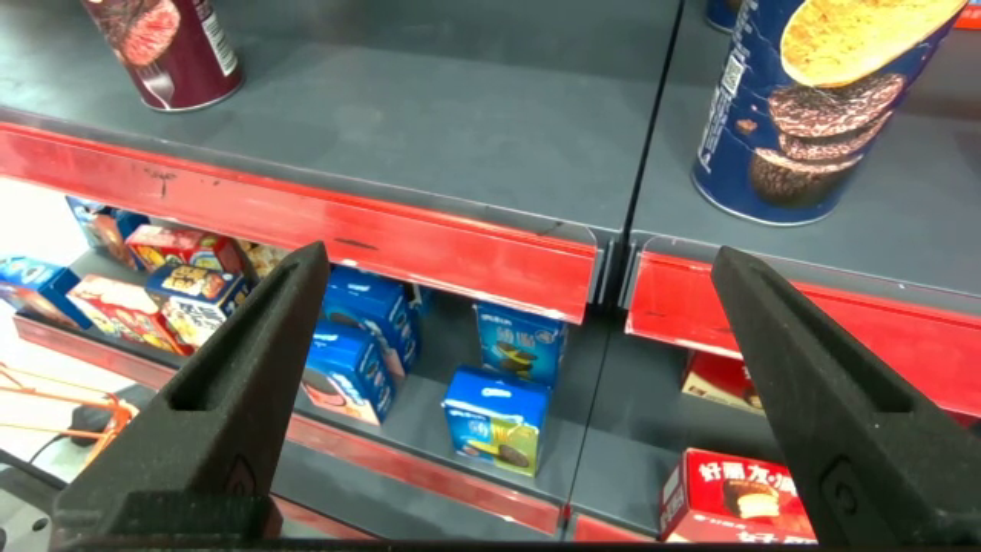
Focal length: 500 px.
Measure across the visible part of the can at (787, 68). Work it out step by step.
Real span ≈ 6.7 cm
Opposite edges: (733, 33), (882, 130)
Span in the image = √((882 - 733)² + (130 - 33)²) = 178 px
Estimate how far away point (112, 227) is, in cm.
74.7
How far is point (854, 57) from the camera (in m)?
0.166
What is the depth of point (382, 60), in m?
0.357
